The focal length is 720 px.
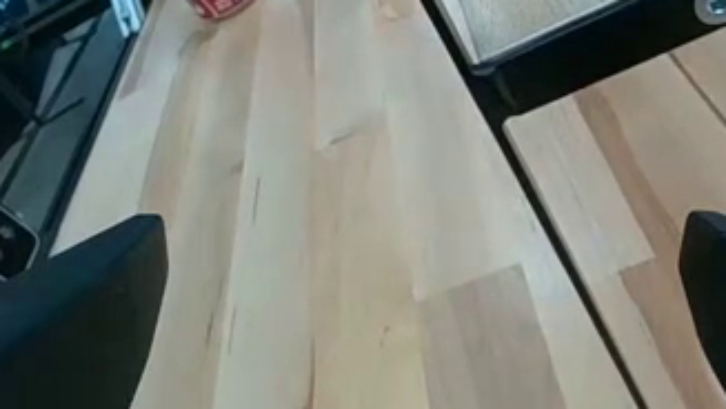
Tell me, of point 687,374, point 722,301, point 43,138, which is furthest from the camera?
point 43,138

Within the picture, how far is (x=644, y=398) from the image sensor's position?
22.3 centimetres

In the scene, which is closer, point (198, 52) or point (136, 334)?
point (136, 334)

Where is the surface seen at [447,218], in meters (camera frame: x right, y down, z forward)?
(0.037, 0.006, 0.313)

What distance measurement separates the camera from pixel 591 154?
0.295 metres

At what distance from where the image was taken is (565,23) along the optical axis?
10.6 cm

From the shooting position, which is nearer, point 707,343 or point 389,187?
point 707,343

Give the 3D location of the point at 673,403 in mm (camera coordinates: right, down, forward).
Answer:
(92, 58, 218)

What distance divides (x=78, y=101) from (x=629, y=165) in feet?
1.836

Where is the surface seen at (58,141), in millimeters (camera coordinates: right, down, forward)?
(-278, -59, 658)

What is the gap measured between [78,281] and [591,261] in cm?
21.4

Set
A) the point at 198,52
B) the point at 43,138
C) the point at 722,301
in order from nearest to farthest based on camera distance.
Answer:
the point at 722,301 < the point at 198,52 < the point at 43,138

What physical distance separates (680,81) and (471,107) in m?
0.099

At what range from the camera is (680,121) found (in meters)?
0.283

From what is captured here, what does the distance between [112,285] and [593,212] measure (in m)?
0.222

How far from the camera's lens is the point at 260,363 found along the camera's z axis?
312 millimetres

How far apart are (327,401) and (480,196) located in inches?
4.15

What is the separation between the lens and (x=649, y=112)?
0.294 m

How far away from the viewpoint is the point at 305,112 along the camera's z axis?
0.430 m

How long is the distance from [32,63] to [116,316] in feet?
2.914

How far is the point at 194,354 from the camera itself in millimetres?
335

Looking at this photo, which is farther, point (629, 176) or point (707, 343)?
point (629, 176)

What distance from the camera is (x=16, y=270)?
22.00 inches
